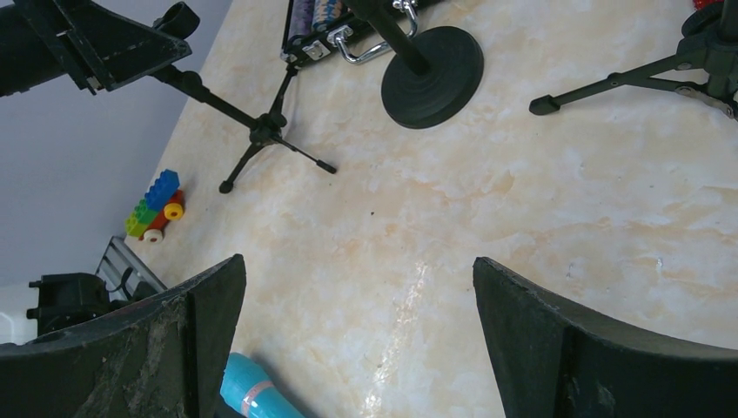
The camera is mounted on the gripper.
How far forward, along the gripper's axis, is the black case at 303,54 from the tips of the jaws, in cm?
40 cm or so.
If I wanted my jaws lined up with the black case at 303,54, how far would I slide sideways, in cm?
Around 8 cm to the left.
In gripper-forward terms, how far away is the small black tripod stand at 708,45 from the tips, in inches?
4 in or so.
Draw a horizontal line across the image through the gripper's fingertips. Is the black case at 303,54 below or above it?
In the image, the black case at 303,54 is above the gripper's fingertips.
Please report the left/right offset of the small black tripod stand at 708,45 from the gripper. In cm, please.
Best guess: 18 cm to the right.
